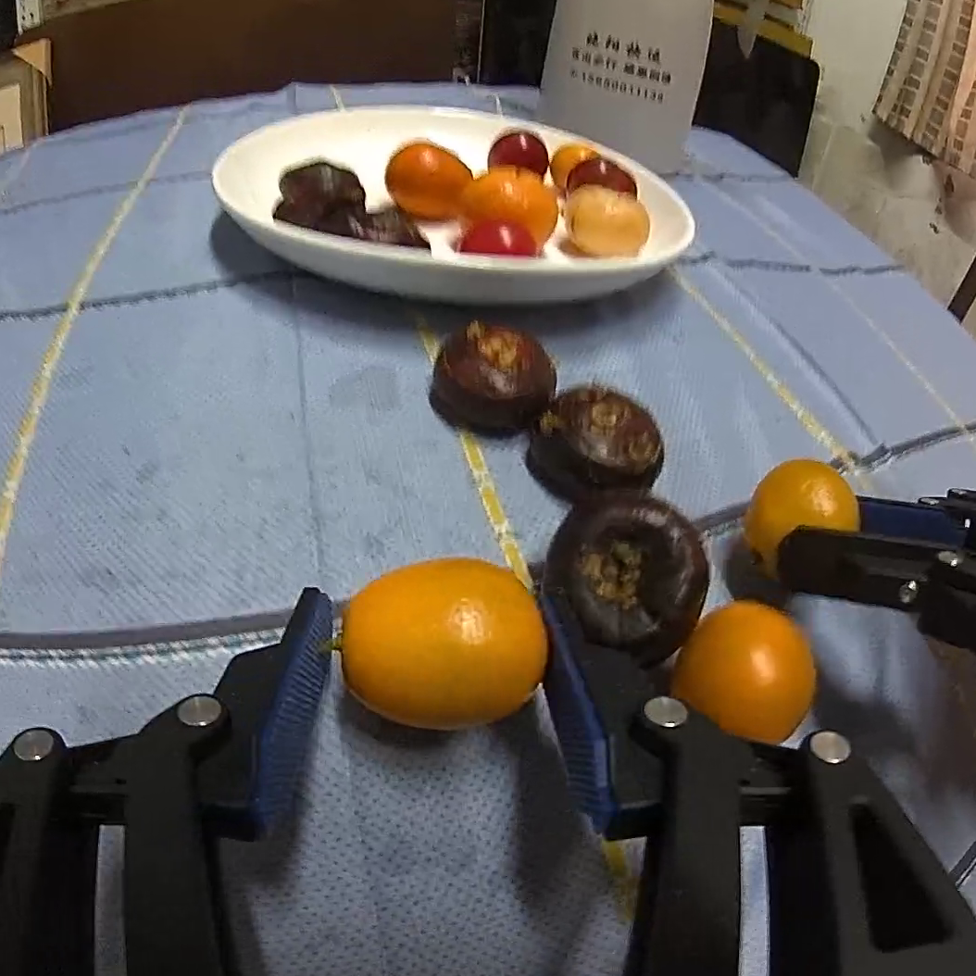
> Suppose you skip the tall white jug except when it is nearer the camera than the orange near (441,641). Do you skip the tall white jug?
yes
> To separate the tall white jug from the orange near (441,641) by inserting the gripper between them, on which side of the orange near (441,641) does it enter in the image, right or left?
right
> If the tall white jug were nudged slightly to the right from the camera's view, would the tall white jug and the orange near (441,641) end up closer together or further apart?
further apart
